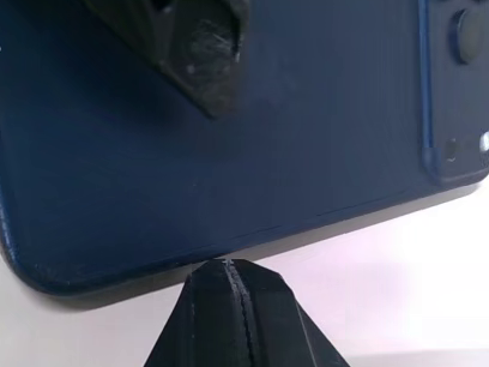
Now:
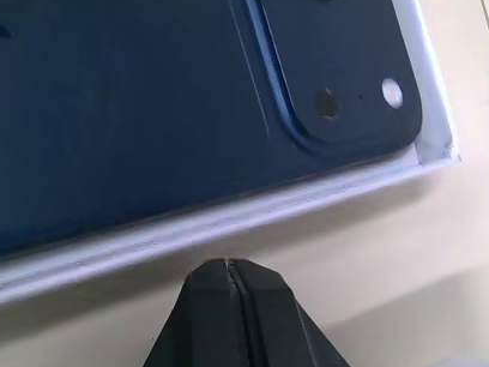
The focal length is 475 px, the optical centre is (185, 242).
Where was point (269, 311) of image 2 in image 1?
on the gripper
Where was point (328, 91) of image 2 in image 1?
moved
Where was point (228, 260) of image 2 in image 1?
on the gripper
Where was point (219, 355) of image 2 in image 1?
on the gripper
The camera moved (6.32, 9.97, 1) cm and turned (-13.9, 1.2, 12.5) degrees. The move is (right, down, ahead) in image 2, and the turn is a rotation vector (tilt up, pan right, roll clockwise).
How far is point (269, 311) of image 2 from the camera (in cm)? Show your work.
Match in image 1: it moves with the camera, so can't triangulate
Depth by eye ≈ 7.3 cm
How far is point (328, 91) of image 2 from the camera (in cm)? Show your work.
Match in image 1: it moved, so can't triangulate
Depth by eye ≈ 11.6 cm
